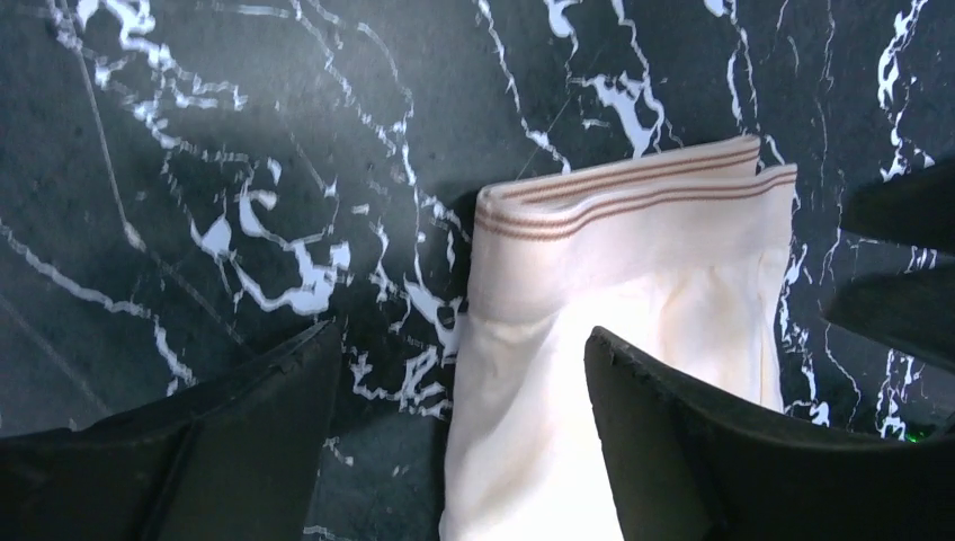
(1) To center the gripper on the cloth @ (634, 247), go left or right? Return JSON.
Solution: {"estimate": "right"}
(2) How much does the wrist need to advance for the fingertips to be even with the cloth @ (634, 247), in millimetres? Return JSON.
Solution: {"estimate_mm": 40}
